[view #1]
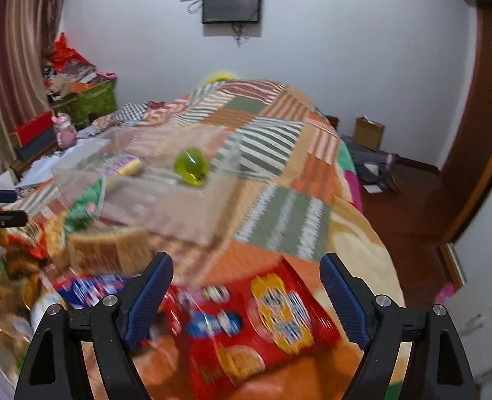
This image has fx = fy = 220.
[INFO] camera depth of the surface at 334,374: 4.7 inches.
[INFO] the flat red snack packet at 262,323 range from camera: 5.3 inches.
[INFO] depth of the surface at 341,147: 19.5 inches.
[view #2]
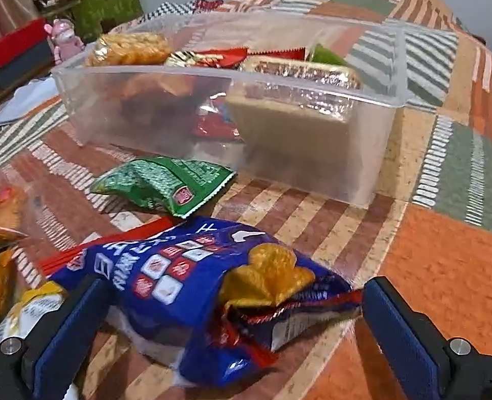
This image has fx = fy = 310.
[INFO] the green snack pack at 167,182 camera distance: 6.7 inches.
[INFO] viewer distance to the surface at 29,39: 34.4 inches.
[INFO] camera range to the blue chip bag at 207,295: 3.5 inches.
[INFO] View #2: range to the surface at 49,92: 28.7 inches.
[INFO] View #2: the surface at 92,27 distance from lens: 50.9 inches.
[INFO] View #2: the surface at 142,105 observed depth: 7.7 inches.
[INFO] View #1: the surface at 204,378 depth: 3.9 inches.
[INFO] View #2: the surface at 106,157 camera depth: 9.1 inches.
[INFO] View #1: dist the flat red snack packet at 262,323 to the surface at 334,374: 3.1 inches.
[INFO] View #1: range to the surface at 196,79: 57.7 inches.
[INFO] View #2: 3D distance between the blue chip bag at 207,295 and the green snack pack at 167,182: 3.8 inches.
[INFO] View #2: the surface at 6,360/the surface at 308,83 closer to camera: The surface at 6,360.
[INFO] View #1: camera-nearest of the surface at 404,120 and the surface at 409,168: The surface at 404,120.
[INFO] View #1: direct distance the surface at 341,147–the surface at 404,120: 60.5 inches.
